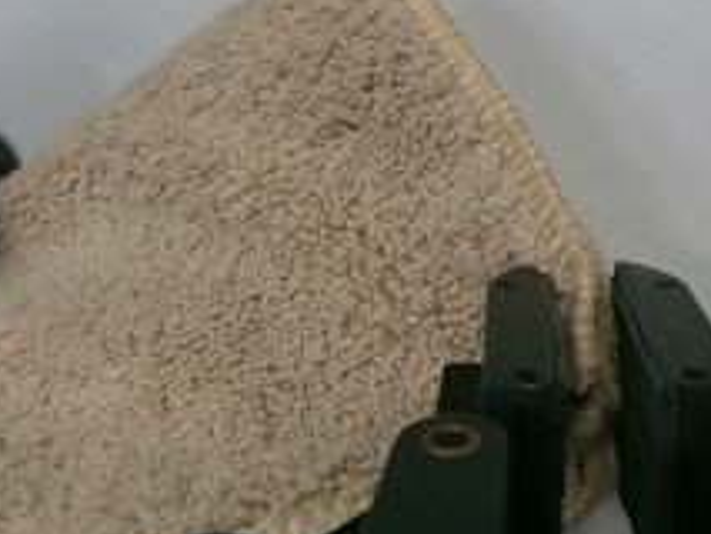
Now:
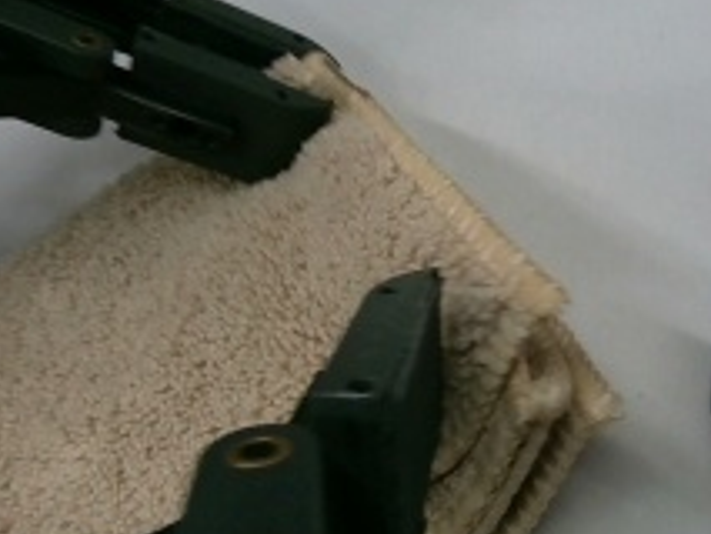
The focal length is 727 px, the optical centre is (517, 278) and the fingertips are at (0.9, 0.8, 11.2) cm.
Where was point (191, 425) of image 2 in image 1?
[245, 358]
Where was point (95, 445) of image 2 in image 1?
[136, 367]
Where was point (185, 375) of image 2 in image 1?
[238, 305]
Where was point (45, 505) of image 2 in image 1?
[86, 424]
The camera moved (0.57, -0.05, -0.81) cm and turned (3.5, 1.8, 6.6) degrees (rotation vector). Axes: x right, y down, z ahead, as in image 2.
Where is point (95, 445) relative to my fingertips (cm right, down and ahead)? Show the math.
Match in image 1: (136, 367)
Lens distortion: too large to triangulate
Estimated depth ≈ 11.9 cm
Right of the camera = (x - centre x) * depth / focal length = (95 - 517) * 11.9 / 727 = -6.9 cm
Down from the camera = (y - centre y) * depth / focal length = (445 - 278) * 11.9 / 727 = 2.7 cm
From the fingertips = (right, down, depth) - fingertips = (-6.9, 2.7, 11.9) - (0.9, 0.8, 11.2) = (-7.8, 1.9, 0.7) cm
Between the fingers? no
